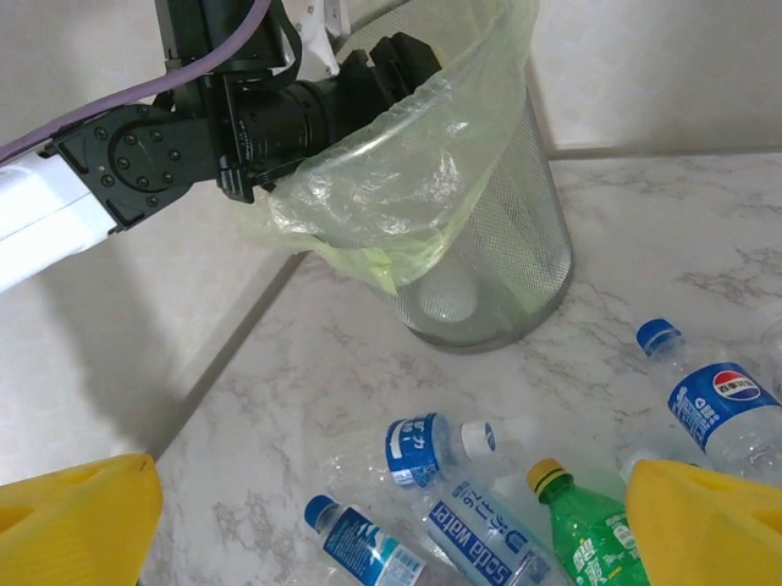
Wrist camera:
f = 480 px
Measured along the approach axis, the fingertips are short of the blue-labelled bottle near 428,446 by 24.9 centimeters.
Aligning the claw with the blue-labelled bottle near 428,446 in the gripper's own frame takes 2.9 centimeters right and 21.4 centimeters down.
